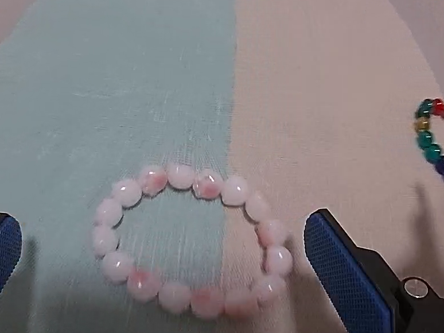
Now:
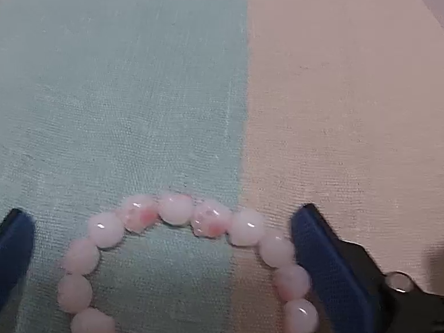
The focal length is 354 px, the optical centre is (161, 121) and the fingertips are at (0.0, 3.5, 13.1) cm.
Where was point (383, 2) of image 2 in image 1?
[357, 12]
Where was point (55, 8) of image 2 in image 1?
[75, 19]
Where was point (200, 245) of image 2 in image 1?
[199, 204]
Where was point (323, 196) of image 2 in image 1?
[296, 169]
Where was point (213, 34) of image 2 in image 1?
[207, 41]
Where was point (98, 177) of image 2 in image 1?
[118, 153]
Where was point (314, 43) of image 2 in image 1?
[292, 49]
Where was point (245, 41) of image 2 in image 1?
[233, 47]
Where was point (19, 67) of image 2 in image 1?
[47, 68]
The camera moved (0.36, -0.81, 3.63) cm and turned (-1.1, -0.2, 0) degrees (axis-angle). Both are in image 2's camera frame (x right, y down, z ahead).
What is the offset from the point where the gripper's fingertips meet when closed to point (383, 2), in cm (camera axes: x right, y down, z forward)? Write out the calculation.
Same point in image 1: (357, 12)
Lens distortion: too large to triangulate
Depth ~ 19.9 cm
Right of the camera ~ 15.3 cm
Down from the camera ~ -8.2 cm
From the fingertips = (right, down, depth) - fingertips = (15.3, -8.2, 19.9) - (0.0, 3.5, 13.1) = (15.3, -11.7, 6.8) cm
Would closing now pinch that exact spot? no
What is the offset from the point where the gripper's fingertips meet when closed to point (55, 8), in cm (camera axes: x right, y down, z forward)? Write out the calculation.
Same point in image 1: (75, 19)
Lens distortion: too large to triangulate
Depth ~ 18.5 cm
Right of the camera ~ -5.9 cm
Down from the camera ~ -6.3 cm
From the fingertips = (right, down, depth) - fingertips = (-5.9, -6.3, 18.5) - (0.0, 3.5, 13.1) = (-5.9, -9.8, 5.4) cm
Would closing now pinch that exact spot? no
